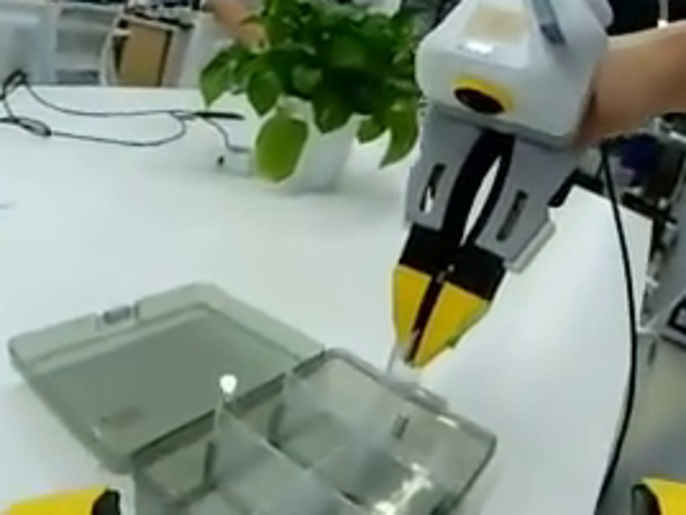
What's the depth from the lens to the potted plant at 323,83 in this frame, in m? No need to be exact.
Around 0.69 meters.
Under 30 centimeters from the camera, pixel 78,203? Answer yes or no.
No.
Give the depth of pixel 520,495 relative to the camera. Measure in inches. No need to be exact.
Around 12 inches.
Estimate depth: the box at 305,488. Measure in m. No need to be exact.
Around 0.25 meters.
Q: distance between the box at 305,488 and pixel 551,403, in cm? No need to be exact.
Around 25 centimeters.
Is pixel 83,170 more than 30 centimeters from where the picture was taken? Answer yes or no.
Yes.
